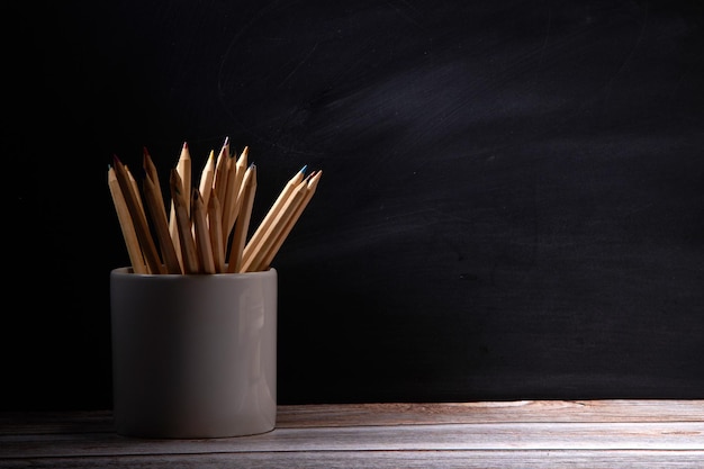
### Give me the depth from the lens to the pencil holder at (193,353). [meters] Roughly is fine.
0.79 m

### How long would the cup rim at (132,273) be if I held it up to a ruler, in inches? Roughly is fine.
4 in

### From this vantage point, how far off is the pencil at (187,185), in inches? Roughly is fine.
32 in

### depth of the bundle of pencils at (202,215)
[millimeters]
771 mm

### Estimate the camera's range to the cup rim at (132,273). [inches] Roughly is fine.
32 in

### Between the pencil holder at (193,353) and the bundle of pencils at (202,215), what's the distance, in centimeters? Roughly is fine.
8 cm

